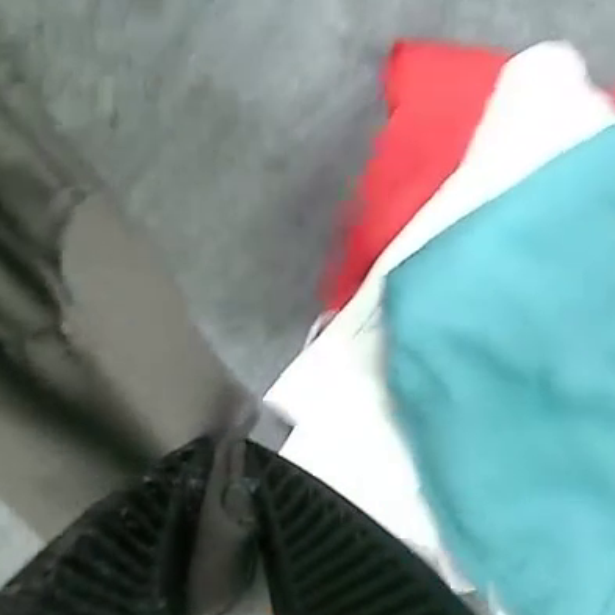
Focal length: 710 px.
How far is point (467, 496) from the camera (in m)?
0.23
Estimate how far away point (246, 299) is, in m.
0.25
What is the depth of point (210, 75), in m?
0.23
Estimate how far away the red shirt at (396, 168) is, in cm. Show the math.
Actual size: about 9.0 cm
Edges: (330, 308), (456, 44)
Size in the image = sqrt((456 - 330)^2 + (308 - 44)^2) = 293 px
Depth = focal length * actual size / size in the image = 710 * 9.0 / 293 = 21.8 cm
